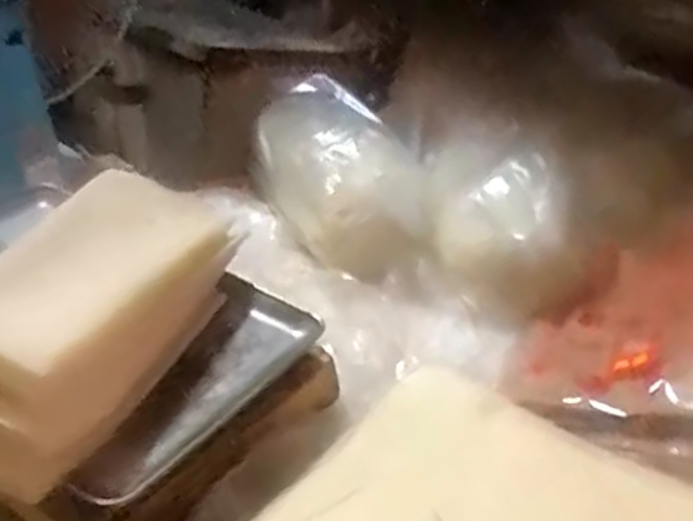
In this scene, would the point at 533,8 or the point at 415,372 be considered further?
the point at 533,8

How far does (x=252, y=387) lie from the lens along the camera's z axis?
1.983 ft

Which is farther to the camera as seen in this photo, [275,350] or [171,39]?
[171,39]

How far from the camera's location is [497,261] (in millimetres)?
795

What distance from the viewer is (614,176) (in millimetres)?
1013

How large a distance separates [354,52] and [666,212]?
18.14 inches

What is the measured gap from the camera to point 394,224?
850mm

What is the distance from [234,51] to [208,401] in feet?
1.999

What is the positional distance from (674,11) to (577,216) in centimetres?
35.5

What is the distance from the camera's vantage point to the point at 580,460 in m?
0.608

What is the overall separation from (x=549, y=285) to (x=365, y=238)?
0.190 meters

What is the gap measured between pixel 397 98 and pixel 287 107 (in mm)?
207

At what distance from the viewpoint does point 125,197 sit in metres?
0.661

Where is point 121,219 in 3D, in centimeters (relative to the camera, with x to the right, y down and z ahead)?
(-17.0, -3.1, 63.5)

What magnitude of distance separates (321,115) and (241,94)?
0.598 feet

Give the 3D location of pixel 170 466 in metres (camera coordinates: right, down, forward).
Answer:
(-0.113, 0.132, 0.539)

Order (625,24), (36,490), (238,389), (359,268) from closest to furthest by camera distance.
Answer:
(36,490), (238,389), (359,268), (625,24)

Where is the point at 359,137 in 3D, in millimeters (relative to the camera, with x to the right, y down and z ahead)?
(14, -131, 897)

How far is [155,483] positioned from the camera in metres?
0.528

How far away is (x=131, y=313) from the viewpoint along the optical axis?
554mm

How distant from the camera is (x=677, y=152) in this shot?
1009mm

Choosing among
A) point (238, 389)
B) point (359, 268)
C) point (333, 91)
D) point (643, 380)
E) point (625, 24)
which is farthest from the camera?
point (625, 24)
